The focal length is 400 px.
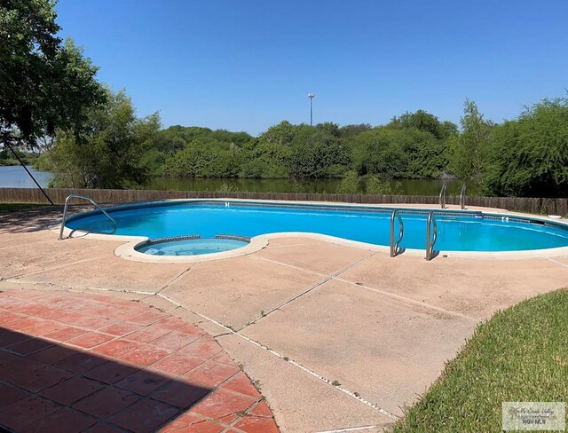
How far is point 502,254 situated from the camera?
6797mm

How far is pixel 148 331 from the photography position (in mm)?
3662

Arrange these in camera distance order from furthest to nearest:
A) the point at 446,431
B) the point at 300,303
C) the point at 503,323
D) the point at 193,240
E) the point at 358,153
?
the point at 358,153
the point at 193,240
the point at 300,303
the point at 503,323
the point at 446,431

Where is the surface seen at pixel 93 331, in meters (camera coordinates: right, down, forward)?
(-1.71, 1.03, 3.63)

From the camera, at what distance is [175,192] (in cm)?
1828

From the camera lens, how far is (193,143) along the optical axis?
6025 cm

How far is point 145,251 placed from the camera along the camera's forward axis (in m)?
8.39

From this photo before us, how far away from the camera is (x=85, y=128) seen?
13.2 meters

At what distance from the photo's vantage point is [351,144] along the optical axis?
49.7 m

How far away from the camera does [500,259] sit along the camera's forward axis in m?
6.55

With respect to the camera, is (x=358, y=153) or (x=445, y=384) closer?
(x=445, y=384)

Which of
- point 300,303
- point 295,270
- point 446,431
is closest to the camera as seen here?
point 446,431

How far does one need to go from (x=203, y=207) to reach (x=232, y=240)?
774 cm

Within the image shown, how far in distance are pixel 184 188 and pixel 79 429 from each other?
31074 millimetres

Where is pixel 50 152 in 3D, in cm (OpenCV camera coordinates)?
(-1223, -336, 2112)

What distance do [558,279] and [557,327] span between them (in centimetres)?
250

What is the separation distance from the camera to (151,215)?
15.6m

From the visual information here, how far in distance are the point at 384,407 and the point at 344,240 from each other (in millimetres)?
5502

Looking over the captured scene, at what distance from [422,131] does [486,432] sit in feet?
185

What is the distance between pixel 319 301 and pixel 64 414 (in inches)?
110

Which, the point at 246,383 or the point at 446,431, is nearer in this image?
the point at 446,431

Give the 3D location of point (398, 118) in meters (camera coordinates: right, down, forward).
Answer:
(18.72, -15.98, 65.81)

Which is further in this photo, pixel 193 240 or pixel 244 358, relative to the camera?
pixel 193 240
